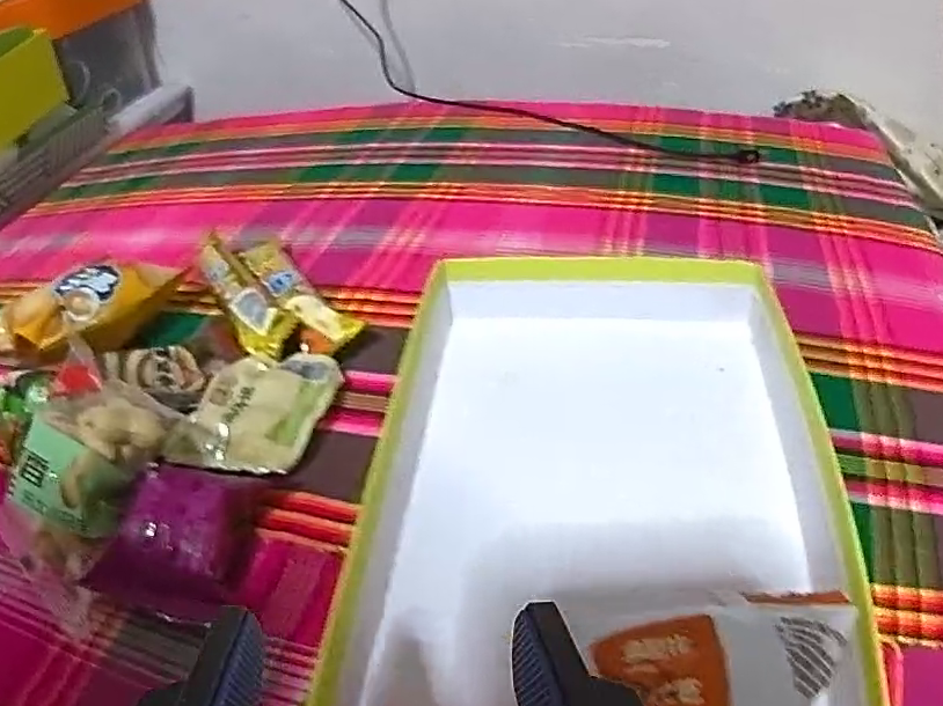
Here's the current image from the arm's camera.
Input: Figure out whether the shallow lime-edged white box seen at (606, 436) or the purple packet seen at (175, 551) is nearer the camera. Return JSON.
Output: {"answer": "purple packet"}
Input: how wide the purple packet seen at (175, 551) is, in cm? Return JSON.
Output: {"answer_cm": 4.6}
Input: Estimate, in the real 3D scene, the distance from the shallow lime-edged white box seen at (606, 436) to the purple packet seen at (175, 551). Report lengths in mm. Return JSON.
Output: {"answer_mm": 167}
